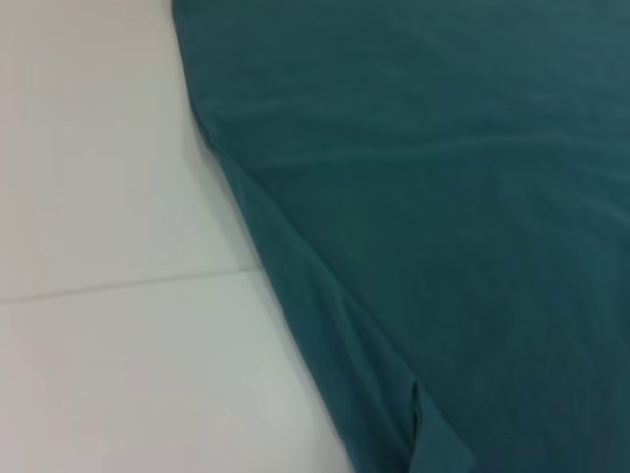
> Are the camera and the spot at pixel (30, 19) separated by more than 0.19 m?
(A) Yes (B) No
A
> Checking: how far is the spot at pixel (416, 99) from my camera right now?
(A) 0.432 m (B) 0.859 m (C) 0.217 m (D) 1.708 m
A
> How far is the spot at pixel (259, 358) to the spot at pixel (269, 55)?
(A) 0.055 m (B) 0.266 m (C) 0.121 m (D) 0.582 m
B
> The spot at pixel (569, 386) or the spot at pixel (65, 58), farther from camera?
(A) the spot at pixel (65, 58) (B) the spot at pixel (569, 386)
A
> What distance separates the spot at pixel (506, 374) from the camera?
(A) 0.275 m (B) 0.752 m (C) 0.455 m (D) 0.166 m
A
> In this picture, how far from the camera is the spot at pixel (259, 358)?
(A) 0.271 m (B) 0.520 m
A
